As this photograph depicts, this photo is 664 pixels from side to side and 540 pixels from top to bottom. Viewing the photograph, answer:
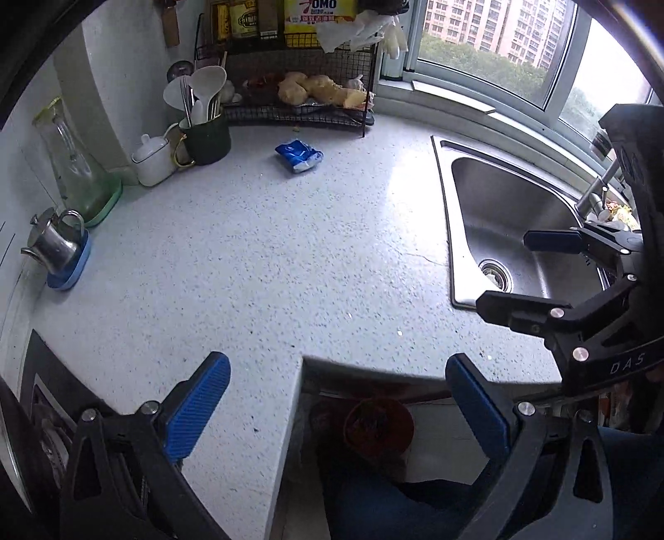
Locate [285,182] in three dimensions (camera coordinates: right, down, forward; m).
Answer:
(-0.075, -0.142, 0.346)

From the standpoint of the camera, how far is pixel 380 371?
0.227m

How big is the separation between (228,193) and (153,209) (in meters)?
0.137

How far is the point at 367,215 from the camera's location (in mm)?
320

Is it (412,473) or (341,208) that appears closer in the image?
(341,208)

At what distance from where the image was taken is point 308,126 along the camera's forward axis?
437 mm

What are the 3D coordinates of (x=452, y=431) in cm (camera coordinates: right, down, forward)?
(47.5, 61.7, 82.0)

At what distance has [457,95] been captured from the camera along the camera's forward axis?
444 mm

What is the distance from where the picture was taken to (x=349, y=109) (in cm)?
38.2

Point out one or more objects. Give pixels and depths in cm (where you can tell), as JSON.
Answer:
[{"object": "tap", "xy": [594, 200]}, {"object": "white pot", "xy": [154, 160], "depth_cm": 30.6}, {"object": "steel sink", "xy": [508, 207], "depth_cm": 51.7}, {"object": "red round bin", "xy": [378, 428], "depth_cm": 76.7}, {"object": "dark utensil holder", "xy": [208, 137], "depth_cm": 32.8}, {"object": "glass carafe", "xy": [71, 162]}]

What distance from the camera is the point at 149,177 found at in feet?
1.057

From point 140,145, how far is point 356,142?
39.2 centimetres

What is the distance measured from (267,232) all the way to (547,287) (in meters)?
0.671

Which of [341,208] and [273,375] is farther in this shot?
[341,208]

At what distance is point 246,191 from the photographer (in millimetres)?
335

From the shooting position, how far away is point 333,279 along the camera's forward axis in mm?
271

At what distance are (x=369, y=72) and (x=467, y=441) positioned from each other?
1256 millimetres

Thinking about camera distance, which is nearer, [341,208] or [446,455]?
[341,208]
